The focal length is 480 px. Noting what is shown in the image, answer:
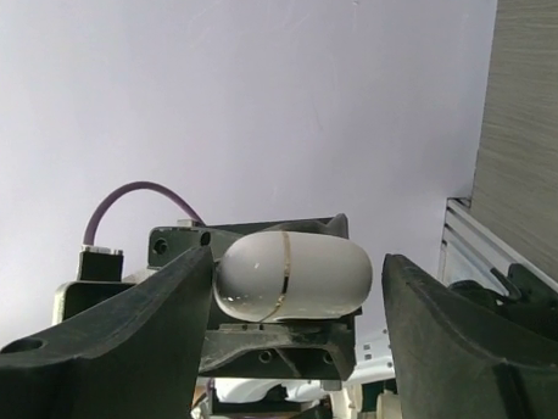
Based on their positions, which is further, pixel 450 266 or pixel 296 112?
pixel 450 266

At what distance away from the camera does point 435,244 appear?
2.576 ft

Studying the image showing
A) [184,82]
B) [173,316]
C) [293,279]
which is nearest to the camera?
[173,316]

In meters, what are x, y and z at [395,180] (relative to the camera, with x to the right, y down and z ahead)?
(0.183, -0.045, 0.742)

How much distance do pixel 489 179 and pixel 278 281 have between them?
1.899 feet

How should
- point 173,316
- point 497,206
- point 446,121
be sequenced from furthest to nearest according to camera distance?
point 446,121
point 497,206
point 173,316

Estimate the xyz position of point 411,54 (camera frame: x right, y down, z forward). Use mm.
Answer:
(191, -224, 677)

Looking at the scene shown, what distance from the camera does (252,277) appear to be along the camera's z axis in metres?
0.129

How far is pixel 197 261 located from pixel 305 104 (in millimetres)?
583

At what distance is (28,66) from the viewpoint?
640mm

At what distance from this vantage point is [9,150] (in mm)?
676

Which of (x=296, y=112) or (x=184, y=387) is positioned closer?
(x=184, y=387)

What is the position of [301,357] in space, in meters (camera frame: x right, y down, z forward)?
(0.010, 0.065, 0.209)

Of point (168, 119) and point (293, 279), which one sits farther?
point (168, 119)

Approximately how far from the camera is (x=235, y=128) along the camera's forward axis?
0.694m

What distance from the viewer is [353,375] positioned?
0.508 metres

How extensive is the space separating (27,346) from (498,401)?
0.226 ft

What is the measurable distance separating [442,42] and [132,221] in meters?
0.527

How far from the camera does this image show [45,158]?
0.684 metres

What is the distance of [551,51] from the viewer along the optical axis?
0.487m

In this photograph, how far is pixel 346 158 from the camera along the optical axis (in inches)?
28.48

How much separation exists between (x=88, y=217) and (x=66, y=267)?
3.58 inches

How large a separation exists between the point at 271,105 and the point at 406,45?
212mm
